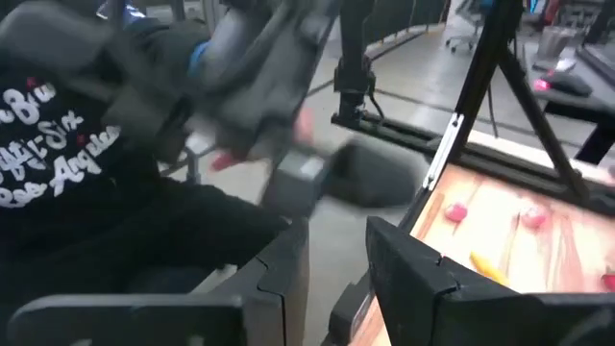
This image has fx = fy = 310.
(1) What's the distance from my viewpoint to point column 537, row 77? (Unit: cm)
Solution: Roughly 89.1 centimeters.
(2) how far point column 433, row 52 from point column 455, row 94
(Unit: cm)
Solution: My estimate is 150.5 centimeters.
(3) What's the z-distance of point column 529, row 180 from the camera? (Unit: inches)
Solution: Estimated at 23.1 inches.
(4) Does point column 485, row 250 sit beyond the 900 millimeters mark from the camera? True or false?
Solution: False.
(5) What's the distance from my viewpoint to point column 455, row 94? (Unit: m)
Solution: 3.119 meters.
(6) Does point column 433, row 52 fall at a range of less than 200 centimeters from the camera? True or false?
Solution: False.
